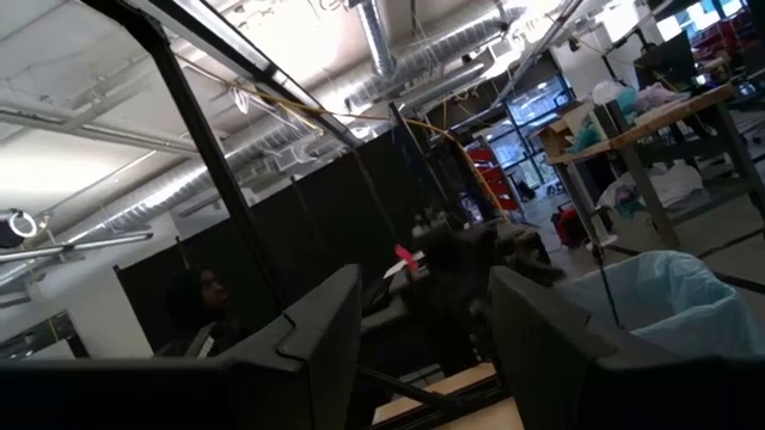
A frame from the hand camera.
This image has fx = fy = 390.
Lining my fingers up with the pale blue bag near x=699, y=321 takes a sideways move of 274 mm right.
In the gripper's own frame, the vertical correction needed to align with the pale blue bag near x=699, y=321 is 156 mm down.
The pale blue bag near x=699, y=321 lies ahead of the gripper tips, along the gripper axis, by 198 mm.
